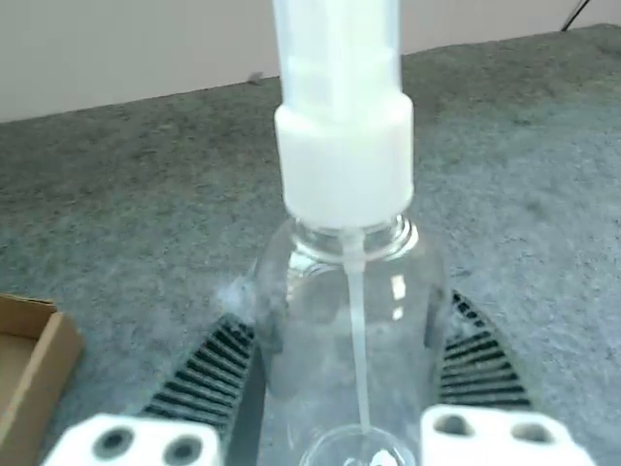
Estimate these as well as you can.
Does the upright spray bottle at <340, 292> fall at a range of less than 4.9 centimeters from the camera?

No.

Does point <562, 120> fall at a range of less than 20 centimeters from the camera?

No.

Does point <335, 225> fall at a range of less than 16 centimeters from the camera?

Yes.

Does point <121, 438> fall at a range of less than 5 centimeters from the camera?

No.

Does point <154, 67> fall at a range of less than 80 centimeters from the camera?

Yes.

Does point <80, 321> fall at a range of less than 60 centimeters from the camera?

Yes.

